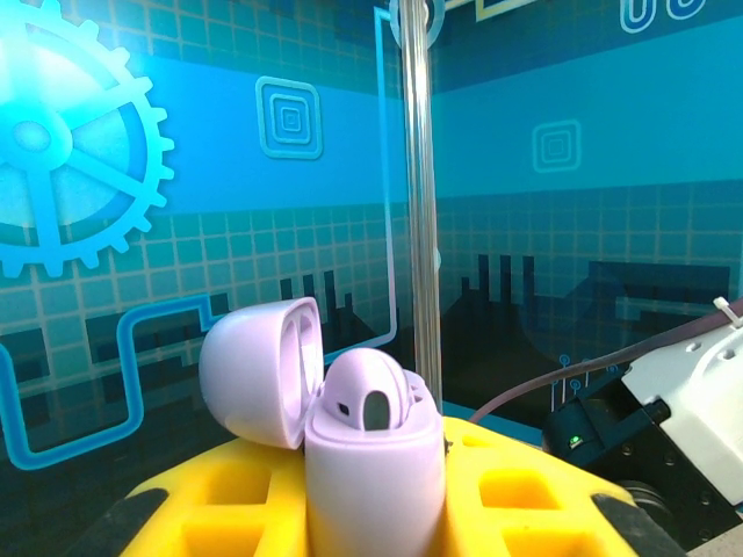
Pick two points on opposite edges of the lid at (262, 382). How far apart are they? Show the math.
Physical size ≈ 2.1 cm
Endpoints: (255, 306), (268, 445)
Size in the image = √((268 - 255)² + (445 - 306)²) = 140 px
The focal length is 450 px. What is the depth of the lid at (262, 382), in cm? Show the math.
Depth = focal length · physical size / size in the image = 450 · 2.1 / 140 = 6.8 cm
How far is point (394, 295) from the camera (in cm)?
86.9
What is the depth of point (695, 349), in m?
0.216
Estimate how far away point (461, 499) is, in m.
0.061
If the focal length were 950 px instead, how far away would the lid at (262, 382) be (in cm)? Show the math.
Depth = focal length · physical size / size in the image = 950 · 2.1 / 140 = 14.2 cm
